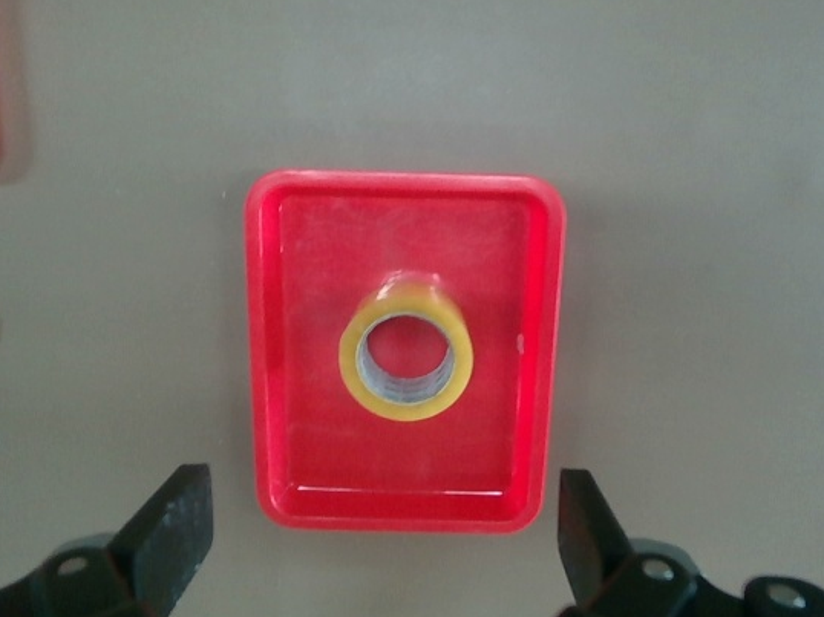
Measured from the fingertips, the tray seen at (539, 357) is 14.9 in away.
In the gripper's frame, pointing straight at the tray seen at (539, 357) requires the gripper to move down.
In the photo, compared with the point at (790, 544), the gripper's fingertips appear higher.
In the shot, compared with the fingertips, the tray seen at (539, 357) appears higher.
